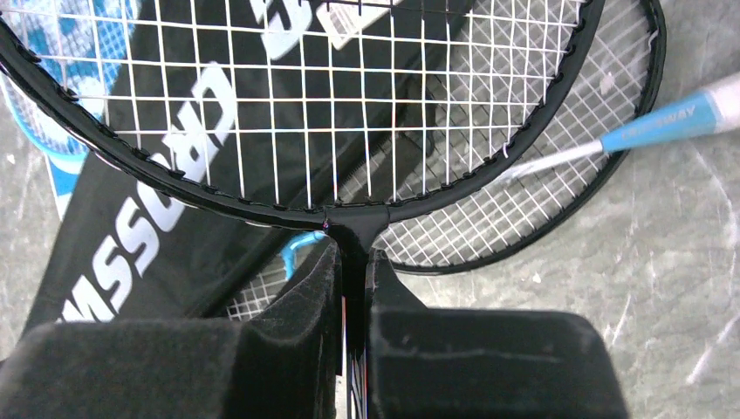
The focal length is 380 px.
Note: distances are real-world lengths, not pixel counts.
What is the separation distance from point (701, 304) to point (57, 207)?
57.3cm

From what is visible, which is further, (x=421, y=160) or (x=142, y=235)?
(x=142, y=235)

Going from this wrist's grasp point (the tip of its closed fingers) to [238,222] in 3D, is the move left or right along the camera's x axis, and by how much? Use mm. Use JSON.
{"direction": "left", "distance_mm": 96}

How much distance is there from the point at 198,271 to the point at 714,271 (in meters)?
0.34

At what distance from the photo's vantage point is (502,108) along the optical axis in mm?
234

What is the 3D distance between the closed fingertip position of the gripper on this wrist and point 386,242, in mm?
127

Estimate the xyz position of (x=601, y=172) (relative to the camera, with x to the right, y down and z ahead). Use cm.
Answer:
(13.1, -2.1, 21.8)

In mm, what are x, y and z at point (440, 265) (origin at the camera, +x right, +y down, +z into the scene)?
(44, 40, 262)

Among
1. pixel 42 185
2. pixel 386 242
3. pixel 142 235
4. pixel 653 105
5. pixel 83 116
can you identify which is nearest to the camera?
pixel 83 116

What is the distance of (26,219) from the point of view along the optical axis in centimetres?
43.3

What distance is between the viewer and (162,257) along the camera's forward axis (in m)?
0.31

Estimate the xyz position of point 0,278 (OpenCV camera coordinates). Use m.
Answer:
(-0.465, 0.088, 0.463)

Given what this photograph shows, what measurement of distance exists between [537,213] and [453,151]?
0.07 m

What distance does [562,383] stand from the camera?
0.03 m

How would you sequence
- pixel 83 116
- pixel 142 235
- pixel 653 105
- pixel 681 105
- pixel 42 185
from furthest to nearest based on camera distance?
pixel 42 185
pixel 142 235
pixel 653 105
pixel 681 105
pixel 83 116

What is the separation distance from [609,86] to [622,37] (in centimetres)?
2.8

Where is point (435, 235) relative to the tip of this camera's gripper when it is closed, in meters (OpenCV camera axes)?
(0.047, 0.000, 0.113)

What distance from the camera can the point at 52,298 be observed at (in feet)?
1.15

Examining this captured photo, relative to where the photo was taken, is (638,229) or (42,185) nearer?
(638,229)

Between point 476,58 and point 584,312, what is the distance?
17.2cm

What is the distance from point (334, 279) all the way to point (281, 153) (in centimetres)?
17.8

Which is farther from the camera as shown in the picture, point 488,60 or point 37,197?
point 37,197

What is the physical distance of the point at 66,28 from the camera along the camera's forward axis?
354 mm

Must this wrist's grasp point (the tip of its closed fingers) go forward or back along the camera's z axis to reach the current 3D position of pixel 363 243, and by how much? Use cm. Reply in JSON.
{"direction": "back", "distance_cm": 2.8}

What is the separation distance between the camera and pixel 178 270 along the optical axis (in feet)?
0.99

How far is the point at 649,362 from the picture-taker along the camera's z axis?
0.22m

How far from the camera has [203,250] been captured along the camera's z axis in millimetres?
291
